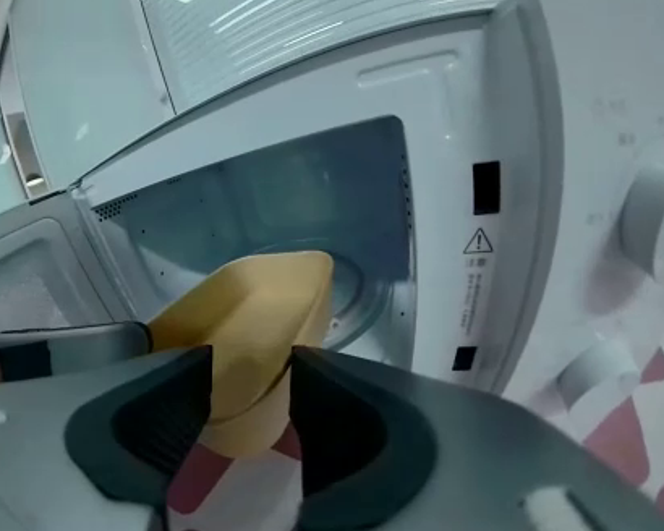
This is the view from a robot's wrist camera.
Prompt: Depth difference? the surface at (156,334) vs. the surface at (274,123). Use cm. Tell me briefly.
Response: The surface at (156,334) sits deeper in the scene than the surface at (274,123), by 2.9 centimeters.

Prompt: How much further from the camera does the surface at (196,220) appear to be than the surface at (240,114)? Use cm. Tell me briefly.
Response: The front-to-back separation from the surface at (240,114) back to the surface at (196,220) is 23.4 centimeters.

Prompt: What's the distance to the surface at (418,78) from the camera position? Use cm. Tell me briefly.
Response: From where the picture was taken, the surface at (418,78) is about 8.3 centimeters away.

